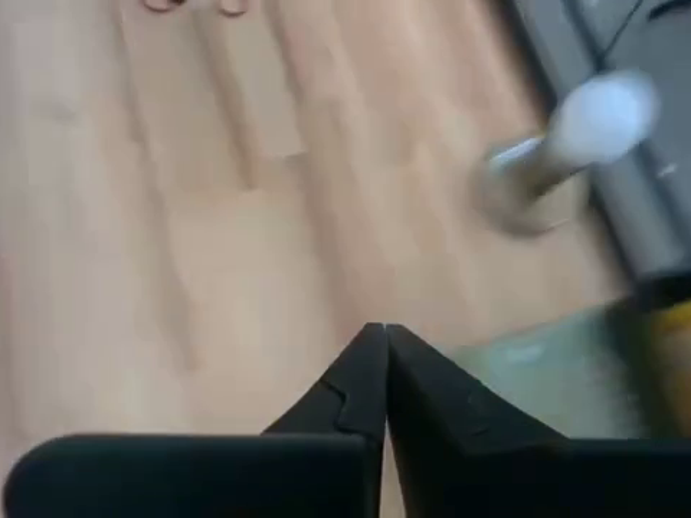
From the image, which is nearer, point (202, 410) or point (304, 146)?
point (202, 410)

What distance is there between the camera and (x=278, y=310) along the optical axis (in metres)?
0.388

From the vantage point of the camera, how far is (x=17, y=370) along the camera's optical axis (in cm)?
34.4

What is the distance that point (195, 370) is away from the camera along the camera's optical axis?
364 millimetres

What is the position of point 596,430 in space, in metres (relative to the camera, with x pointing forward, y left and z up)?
(0.246, -0.134, -0.092)

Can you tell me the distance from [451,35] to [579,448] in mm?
539

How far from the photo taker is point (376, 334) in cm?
9.7

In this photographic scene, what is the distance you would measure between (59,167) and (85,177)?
2.3 centimetres

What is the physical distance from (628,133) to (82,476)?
14.85 inches

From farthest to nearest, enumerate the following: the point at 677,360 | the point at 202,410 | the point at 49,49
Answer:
the point at 49,49
the point at 202,410
the point at 677,360

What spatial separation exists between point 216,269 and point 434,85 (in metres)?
0.287

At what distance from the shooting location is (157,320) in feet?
1.214

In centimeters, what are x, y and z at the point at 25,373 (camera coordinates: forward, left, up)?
(34.4, 23.9, -8.5)

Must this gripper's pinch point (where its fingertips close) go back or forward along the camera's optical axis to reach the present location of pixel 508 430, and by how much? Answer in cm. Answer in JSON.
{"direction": "back", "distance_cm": 4.9}

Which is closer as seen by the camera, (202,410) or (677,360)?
(677,360)

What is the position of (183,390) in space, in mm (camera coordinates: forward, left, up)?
(358, 125, -102)

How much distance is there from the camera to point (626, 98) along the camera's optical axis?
316 mm

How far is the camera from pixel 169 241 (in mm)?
389

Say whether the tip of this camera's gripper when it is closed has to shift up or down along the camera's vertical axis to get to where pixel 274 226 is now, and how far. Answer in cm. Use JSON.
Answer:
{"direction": "up", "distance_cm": 4.7}

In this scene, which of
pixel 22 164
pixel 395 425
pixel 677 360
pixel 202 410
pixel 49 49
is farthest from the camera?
pixel 49 49

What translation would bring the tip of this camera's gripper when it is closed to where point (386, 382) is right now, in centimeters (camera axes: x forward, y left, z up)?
(-3.1, 0.4, -0.2)

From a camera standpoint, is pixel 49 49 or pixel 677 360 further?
pixel 49 49

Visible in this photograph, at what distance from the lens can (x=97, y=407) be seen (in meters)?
0.345

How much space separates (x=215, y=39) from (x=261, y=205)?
0.582 ft

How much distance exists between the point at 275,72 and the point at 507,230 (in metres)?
0.270

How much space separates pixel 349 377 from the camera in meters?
0.075

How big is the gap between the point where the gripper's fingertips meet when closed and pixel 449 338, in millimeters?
310
